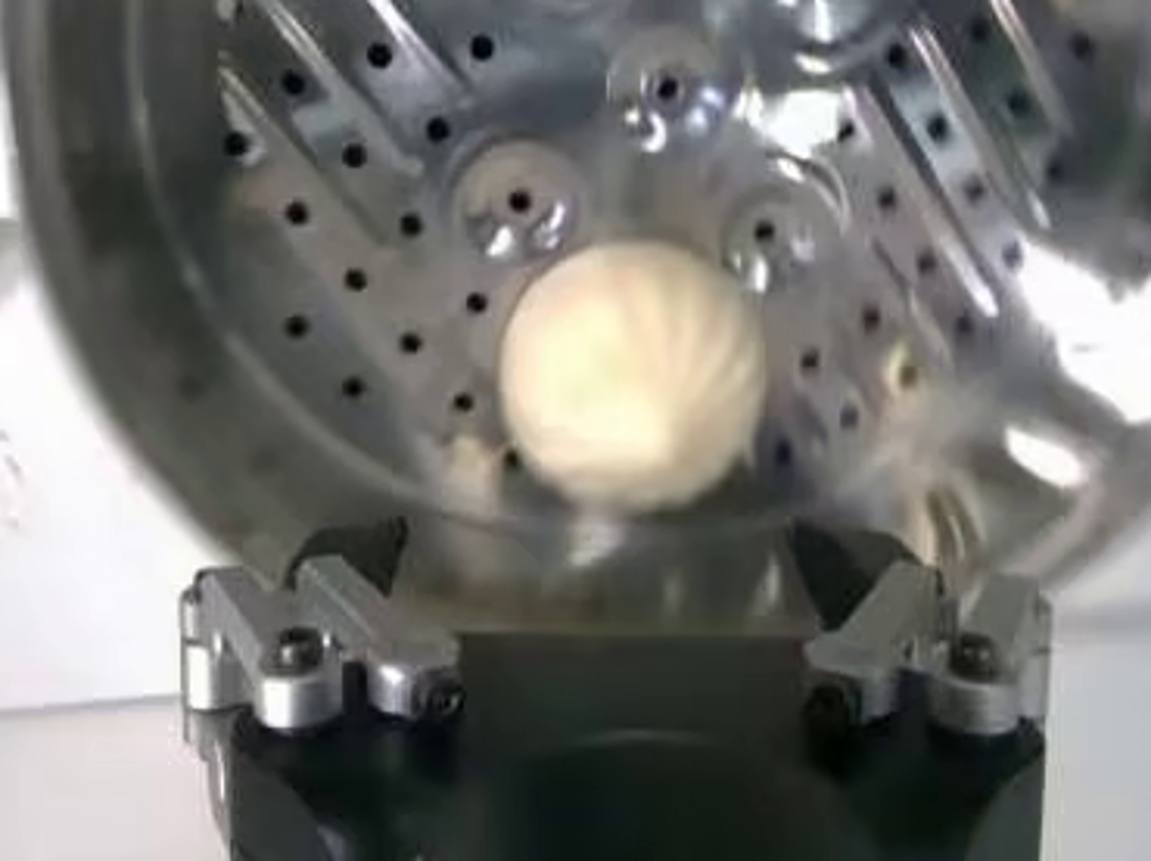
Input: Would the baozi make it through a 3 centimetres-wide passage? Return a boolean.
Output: false
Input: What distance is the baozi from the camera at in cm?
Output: 26.3
